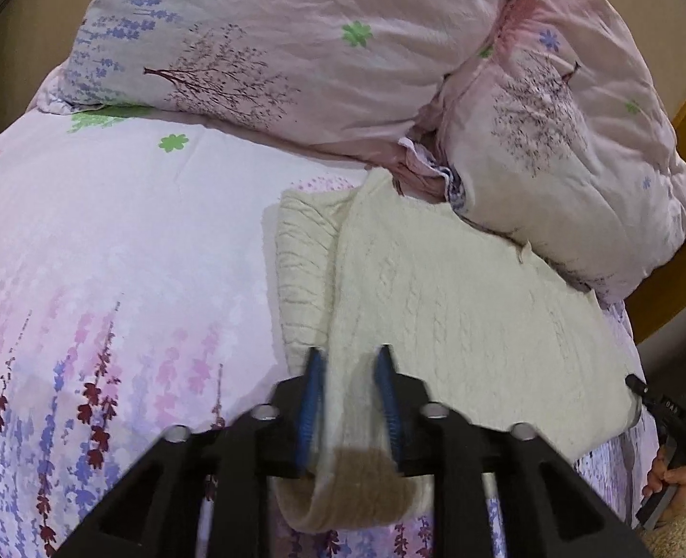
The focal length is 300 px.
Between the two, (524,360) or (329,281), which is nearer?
(329,281)

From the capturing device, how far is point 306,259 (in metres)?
0.159

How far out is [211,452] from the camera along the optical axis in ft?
0.207

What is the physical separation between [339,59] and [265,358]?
209 mm

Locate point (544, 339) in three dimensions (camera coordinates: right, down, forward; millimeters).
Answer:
(177, 53, 212)

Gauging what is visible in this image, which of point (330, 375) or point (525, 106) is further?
point (525, 106)

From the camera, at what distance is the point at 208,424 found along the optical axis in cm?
10.3

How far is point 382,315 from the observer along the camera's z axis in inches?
6.05

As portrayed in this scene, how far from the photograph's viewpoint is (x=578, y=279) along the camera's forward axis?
353 millimetres

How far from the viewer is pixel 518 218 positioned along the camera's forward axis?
0.276 metres

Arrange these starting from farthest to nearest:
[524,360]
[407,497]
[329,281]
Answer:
1. [524,360]
2. [329,281]
3. [407,497]

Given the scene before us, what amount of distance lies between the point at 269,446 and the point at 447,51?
0.297 meters

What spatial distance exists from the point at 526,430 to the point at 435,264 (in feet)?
0.479

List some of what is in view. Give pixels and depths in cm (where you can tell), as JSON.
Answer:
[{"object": "sheet", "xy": [112, 257], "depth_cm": 12.3}, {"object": "cream cable-knit sweater", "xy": [472, 305]}]

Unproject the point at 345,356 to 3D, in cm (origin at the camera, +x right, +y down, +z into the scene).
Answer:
(0.1, 3.4, 12.9)

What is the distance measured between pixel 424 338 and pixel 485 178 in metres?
0.190

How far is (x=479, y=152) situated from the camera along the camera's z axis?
246 mm

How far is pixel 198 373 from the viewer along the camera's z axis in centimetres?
11.4
